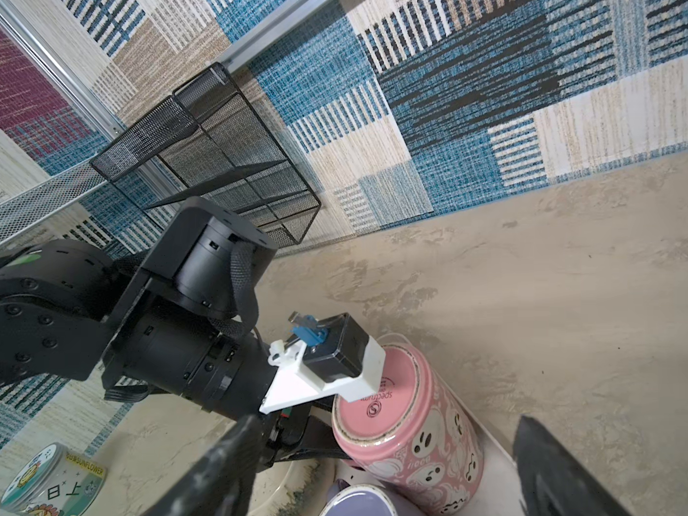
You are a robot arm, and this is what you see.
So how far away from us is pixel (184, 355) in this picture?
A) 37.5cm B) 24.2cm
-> B
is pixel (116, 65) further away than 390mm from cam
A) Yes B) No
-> A
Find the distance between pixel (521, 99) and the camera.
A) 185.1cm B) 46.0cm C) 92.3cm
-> B
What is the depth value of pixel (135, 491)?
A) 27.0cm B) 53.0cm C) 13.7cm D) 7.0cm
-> B
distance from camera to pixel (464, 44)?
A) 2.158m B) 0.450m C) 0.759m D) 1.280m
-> B
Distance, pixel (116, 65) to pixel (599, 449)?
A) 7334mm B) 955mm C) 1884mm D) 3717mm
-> B
